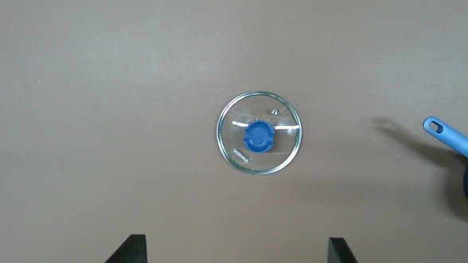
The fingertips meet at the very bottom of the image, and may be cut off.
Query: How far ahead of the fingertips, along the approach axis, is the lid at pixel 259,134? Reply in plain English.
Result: About 0.419 m, forward only.
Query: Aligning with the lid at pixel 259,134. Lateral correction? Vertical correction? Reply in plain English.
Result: That's 0.013 m right and 0.033 m up.
